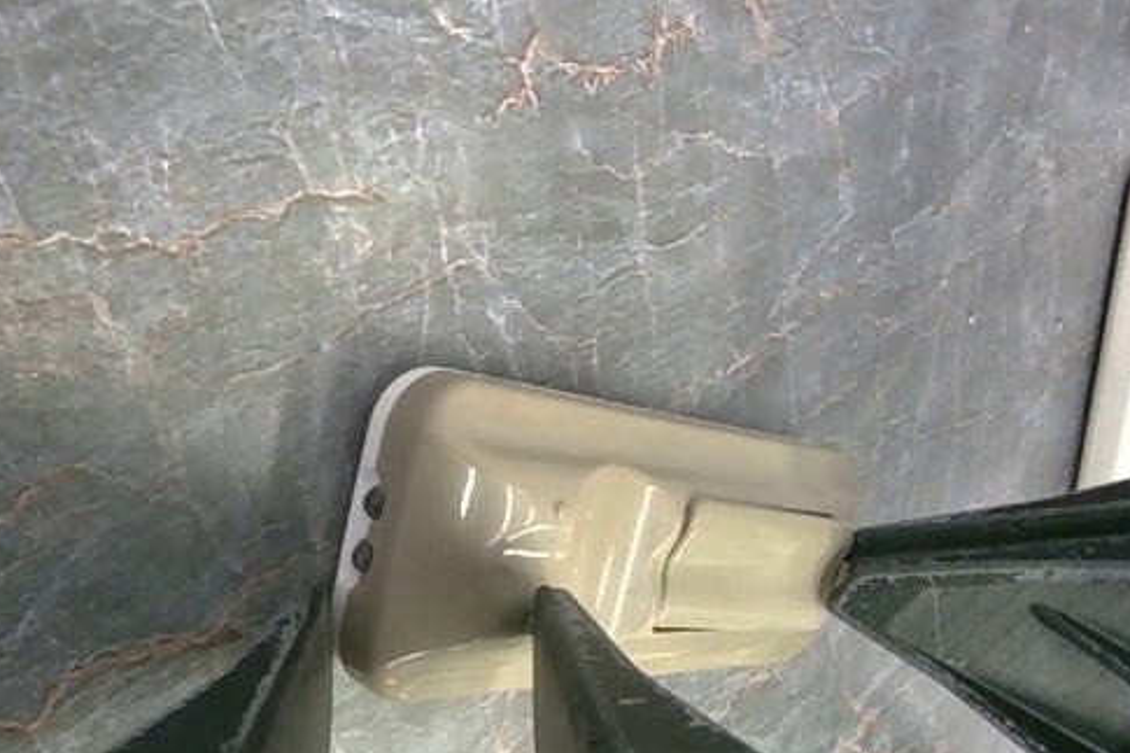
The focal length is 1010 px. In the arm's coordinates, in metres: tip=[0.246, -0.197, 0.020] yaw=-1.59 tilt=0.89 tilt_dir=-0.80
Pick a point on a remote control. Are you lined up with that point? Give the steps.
Remote control: pixel (488, 504)
Going straight down, the gripper lands at: (431, 611)
Gap right in the picture: about 0.006 m
Gap up in the picture: about 0.017 m
Picture right, in the arm's axes = (cos(yaw), sin(yaw)) = (cos(-1.59), sin(-1.59)) = (-0.019, -1.000)
Picture up, in the arm's axes = (-sin(yaw), cos(yaw)) = (1.000, -0.019)
Move = gap right * picture right + gap up * picture up = 0.006 * (-0.019, -1.000) + 0.017 * (1.000, -0.019) = (0.017, -0.006) m
New position = tip + move = (0.246, -0.197) + (0.017, -0.006) = (0.263, -0.203) m
Length of the move = sqrt(0.017^2 + (-0.006)^2) = 0.018 m
Lined up (within 0.02 m)? 0.018 < 0.02, so yes
